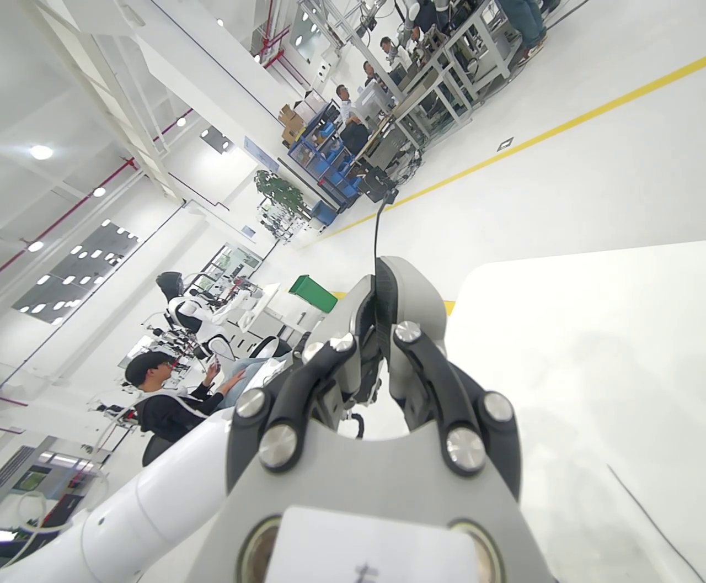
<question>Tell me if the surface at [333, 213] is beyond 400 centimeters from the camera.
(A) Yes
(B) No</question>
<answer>(A) Yes</answer>
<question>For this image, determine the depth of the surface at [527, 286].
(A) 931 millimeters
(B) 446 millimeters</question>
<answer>(B) 446 millimeters</answer>
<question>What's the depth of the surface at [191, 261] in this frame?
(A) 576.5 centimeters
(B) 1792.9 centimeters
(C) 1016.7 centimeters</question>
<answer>(A) 576.5 centimeters</answer>
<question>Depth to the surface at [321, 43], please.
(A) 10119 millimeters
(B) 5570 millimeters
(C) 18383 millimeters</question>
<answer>(B) 5570 millimeters</answer>
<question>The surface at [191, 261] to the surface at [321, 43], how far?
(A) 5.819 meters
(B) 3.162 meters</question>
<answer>(A) 5.819 meters</answer>
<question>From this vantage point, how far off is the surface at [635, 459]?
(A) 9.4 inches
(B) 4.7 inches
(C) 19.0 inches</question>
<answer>(A) 9.4 inches</answer>
